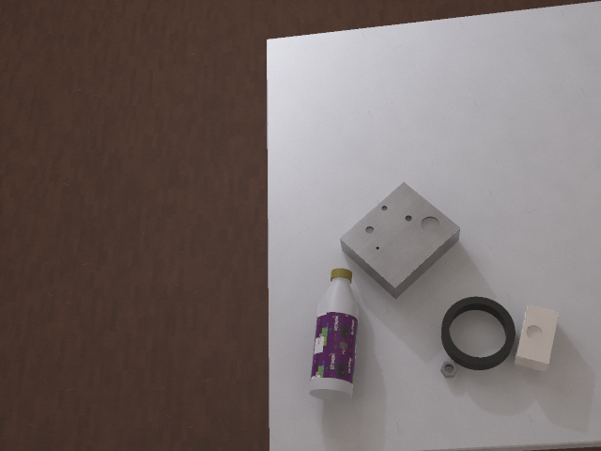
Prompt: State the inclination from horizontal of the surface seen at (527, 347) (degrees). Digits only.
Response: 0

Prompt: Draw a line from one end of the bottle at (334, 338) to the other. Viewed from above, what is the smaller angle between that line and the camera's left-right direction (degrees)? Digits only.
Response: 84

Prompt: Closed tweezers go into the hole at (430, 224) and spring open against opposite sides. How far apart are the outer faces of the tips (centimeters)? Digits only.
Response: 2.6

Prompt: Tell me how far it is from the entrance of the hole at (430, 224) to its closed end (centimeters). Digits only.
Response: 0.4

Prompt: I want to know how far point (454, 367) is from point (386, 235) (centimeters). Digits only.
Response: 20.7

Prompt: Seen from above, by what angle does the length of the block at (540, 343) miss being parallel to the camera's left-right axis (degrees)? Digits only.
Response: 71

